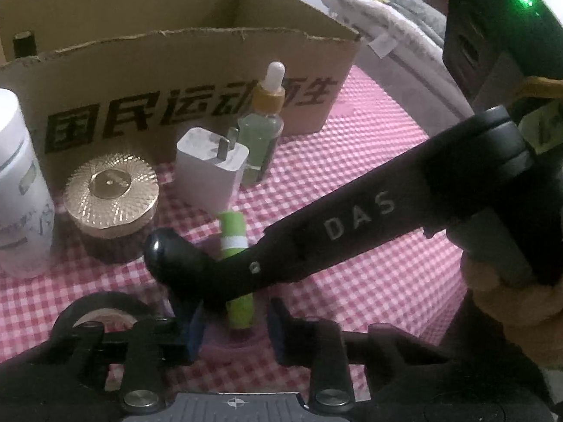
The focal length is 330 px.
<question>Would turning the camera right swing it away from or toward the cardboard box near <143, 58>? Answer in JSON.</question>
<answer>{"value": "away from"}</answer>
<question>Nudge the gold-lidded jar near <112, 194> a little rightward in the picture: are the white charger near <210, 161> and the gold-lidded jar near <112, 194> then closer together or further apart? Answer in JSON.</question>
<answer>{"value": "closer together"}</answer>
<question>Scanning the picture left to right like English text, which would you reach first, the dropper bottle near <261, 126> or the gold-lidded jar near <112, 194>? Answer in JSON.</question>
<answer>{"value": "the gold-lidded jar"}</answer>
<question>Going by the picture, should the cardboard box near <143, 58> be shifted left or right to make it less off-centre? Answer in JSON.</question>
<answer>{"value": "right"}</answer>
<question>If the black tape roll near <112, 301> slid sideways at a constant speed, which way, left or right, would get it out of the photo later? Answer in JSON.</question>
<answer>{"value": "right"}</answer>
